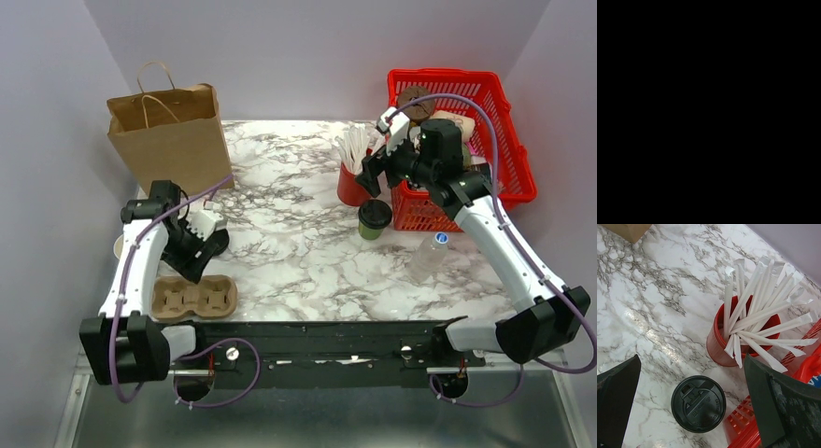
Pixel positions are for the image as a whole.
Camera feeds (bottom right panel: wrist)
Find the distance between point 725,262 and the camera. around 50.7 cm
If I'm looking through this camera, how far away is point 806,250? around 48.3 cm
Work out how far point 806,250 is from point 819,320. around 18.5 cm
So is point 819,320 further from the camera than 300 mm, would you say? yep
